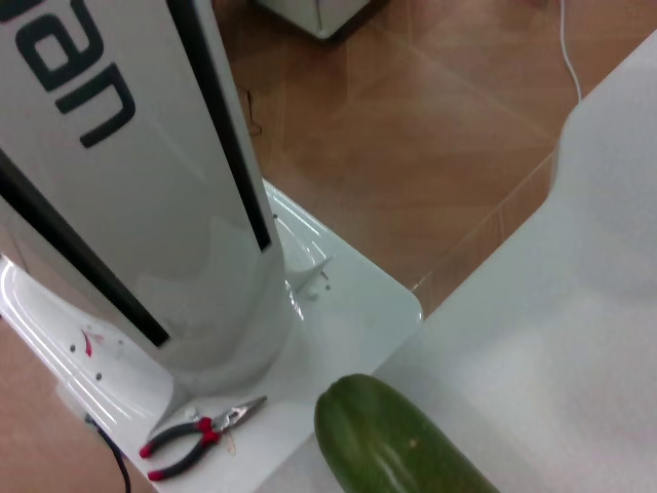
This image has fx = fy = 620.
- Looking at this photo, what's the depth of the point at 36,183?
- 41.1 centimetres
- Length of the straight line joining the point at 36,183 and the point at 156,378?
- 39.1 centimetres
- What's farther from the viewpoint: the point at 239,347 or the point at 174,128?
- the point at 239,347
- Distance between the point at 595,44 and the point at 239,347 please
- 96.3 centimetres
